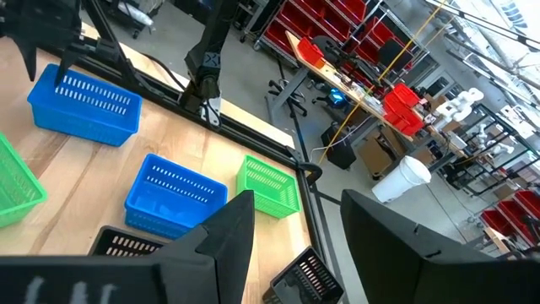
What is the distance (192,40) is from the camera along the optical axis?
3.086 meters

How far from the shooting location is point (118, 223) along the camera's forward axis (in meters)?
0.402

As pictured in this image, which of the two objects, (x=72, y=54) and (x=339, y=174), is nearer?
(x=72, y=54)

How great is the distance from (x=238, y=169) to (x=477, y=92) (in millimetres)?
2728

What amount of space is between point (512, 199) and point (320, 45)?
3.216 meters

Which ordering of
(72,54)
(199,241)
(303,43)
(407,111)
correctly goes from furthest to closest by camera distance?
(407,111) → (303,43) → (72,54) → (199,241)

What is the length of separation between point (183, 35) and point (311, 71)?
63.04 inches

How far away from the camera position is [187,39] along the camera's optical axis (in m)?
3.025

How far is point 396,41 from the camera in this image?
351.4cm

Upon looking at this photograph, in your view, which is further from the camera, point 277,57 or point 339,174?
point 277,57

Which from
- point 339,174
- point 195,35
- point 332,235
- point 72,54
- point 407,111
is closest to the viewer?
point 72,54

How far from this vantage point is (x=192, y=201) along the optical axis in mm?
502

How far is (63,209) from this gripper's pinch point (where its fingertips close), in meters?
0.394

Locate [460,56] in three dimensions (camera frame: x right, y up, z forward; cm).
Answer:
(314.6, 158.7, 441.4)

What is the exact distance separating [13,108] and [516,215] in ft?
15.465

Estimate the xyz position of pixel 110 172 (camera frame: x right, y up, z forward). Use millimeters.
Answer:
(-260, -32, 450)

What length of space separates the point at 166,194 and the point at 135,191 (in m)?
0.081

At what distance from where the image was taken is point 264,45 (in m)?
4.154

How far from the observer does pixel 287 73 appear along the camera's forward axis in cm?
418.6

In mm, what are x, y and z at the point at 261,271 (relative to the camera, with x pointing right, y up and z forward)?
(-10, -216, 499)

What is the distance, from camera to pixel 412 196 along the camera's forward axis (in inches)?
136.33

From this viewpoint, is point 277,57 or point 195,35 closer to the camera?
point 195,35

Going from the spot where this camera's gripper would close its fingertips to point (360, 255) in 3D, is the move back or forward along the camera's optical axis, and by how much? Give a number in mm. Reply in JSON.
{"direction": "back", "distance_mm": 23}

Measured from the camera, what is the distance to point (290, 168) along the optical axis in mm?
798

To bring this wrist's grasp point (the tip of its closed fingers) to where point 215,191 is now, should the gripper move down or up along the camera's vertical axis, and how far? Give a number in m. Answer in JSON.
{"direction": "down", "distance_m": 0.051}

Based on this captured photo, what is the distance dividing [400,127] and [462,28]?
299.6cm

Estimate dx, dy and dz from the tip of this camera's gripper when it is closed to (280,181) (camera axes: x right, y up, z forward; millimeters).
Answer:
(21, -52, 565)
